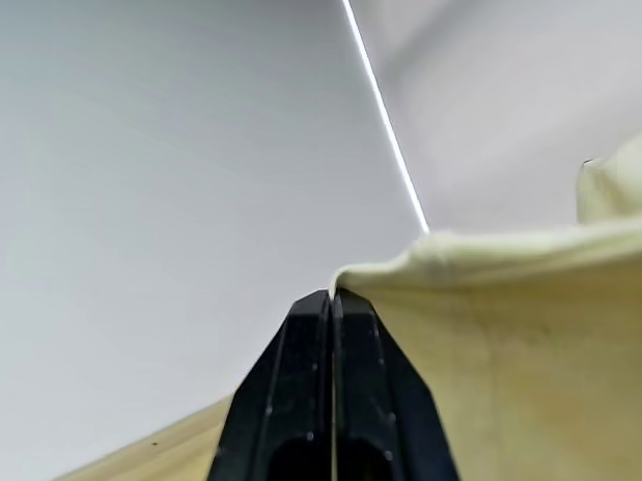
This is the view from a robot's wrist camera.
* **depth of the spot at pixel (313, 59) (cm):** 97
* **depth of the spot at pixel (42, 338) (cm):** 52
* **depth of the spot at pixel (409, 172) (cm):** 110
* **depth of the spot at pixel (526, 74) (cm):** 82
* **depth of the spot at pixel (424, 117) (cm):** 101
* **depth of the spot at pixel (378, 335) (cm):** 7
